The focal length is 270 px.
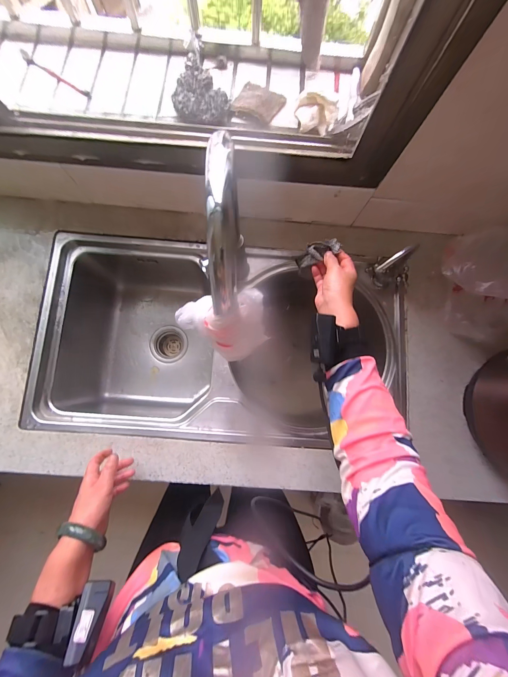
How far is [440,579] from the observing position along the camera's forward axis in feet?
0.651

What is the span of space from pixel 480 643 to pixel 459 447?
52.0cm

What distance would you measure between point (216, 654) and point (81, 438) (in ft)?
1.553

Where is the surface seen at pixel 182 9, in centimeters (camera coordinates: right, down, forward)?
(-13.8, -63.5, 52.0)

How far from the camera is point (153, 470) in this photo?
0.537m

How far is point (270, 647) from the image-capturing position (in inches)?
7.67

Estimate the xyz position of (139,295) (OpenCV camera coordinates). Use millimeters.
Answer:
(-350, -131, 823)

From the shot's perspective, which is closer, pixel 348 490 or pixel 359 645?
pixel 359 645

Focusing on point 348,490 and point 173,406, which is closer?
point 348,490

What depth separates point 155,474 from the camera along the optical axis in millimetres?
536

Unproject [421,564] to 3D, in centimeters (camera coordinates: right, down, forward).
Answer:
(13.0, 17.6, 20.9)

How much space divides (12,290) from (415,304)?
35.07 inches

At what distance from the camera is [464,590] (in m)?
0.188

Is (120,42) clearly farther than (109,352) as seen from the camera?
No

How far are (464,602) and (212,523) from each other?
1.048ft

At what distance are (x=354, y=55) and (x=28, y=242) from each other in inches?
31.71

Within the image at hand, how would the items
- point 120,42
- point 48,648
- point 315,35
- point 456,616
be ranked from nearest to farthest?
point 456,616, point 48,648, point 315,35, point 120,42

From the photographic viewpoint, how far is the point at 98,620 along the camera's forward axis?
1.020 feet

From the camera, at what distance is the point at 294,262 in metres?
0.619

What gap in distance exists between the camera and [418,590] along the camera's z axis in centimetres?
20.2

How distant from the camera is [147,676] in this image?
0.191 metres

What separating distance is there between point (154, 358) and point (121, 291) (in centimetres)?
22.1

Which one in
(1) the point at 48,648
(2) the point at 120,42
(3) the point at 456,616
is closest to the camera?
(3) the point at 456,616
